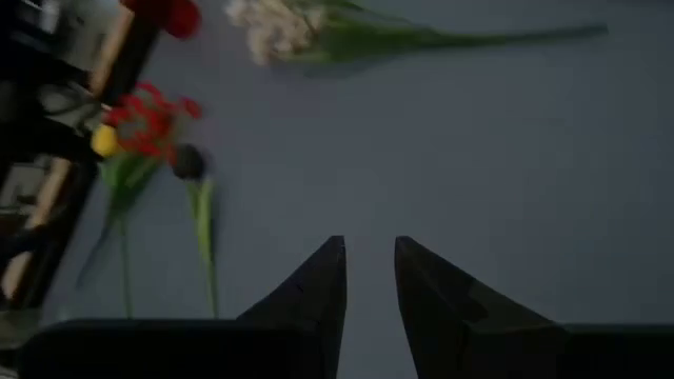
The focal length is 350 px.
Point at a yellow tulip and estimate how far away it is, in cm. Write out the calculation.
Position in the image: (103, 138)
Edge pixels: (105, 124), (105, 156)
Apparent span = 156 - 124 = 32 px
Actual span ~ 4.9 cm
Depth = focal length * actual span / apparent span = 350 * 4.9 / 32 = 53.6 cm
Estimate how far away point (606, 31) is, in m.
0.235
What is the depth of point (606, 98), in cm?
22.7
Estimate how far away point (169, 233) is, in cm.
44.4
